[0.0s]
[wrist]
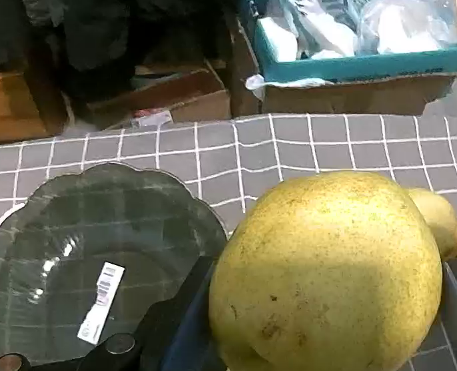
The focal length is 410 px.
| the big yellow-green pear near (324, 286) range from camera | 8.2 centimeters |
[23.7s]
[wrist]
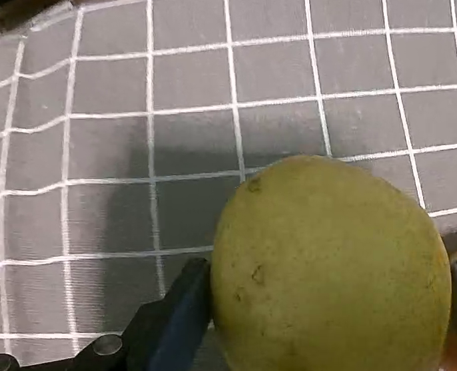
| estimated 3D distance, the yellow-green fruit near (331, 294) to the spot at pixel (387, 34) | 15.6 centimeters |
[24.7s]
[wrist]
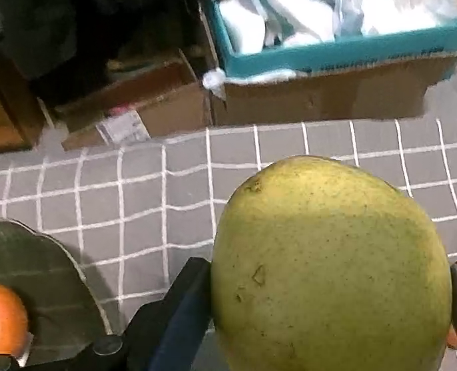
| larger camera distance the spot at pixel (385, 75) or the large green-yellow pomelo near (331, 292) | the spot at pixel (385, 75) |
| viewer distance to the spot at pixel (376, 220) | 9.0 centimeters |
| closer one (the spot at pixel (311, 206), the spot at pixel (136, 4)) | the spot at pixel (311, 206) |
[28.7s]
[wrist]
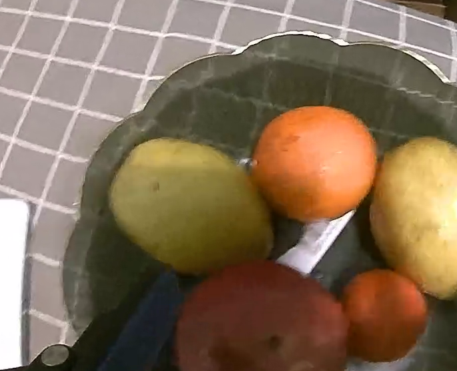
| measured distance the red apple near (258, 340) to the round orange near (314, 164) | 8.1 centimeters |
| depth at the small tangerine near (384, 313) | 16.3 centimeters |
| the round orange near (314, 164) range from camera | 18.0 centimeters |
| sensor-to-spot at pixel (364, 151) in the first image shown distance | 40.9 centimeters |
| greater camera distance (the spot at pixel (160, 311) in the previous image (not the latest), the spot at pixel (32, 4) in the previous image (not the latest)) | the spot at pixel (32, 4) in the previous image (not the latest) |
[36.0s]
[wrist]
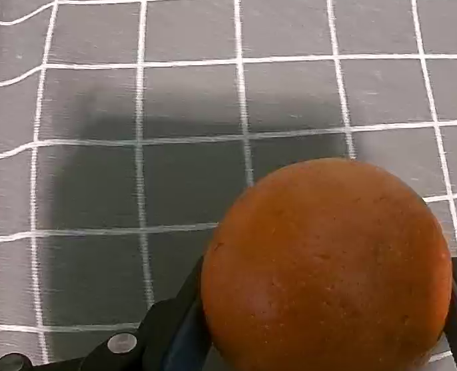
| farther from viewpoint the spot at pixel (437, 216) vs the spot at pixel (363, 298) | the spot at pixel (437, 216) |
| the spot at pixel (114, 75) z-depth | 15.4 centimeters |
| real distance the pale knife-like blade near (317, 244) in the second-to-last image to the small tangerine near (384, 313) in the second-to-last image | 6.3 centimeters |
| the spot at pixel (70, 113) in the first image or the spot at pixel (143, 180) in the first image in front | the spot at pixel (143, 180) in the first image |
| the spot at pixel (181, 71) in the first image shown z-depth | 87.5 centimeters |
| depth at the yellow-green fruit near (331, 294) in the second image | 8.3 centimeters |
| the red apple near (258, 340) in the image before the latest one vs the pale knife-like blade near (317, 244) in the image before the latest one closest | the red apple |
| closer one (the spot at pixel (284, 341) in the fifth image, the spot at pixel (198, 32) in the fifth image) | the spot at pixel (284, 341) in the fifth image |
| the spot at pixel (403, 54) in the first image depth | 53.9 centimeters |
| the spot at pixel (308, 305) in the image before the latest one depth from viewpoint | 15.3 centimeters |
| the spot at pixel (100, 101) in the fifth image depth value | 15.1 centimeters |
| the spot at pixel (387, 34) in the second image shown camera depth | 18.7 centimeters |
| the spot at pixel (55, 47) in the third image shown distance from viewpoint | 50.2 centimeters |
